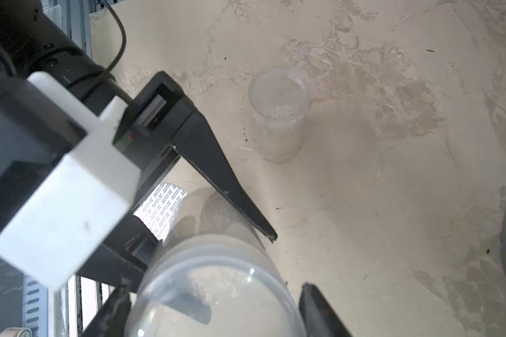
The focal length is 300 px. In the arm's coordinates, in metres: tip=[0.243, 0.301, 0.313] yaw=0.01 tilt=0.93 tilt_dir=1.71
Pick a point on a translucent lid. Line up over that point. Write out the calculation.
Translucent lid: at (214, 336)
Spot straight below the gripper: (214, 310)
Error right in the image ≈ 0.002 m
Error up in the image ≈ -0.005 m
Image right, in the arm's axes = (cos(yaw), sin(yaw)) = (cos(0.01), sin(0.01)) = (1.000, 0.010)
Image up, in the arm's axes = (-sin(yaw), cos(yaw)) = (-0.010, 1.000)
Move = error right × image right + error up × image up = 0.002 × (1.000, 0.010) + (-0.005) × (-0.010, 1.000) = (0.002, -0.005) m
Goal = tip + move = (0.243, 0.301) + (0.002, -0.005) = (0.245, 0.296) m
Distance to move = √(0.002² + (-0.005)²) = 0.005 m
Lined up already (within 0.02 m)? 0.005 < 0.02, so yes
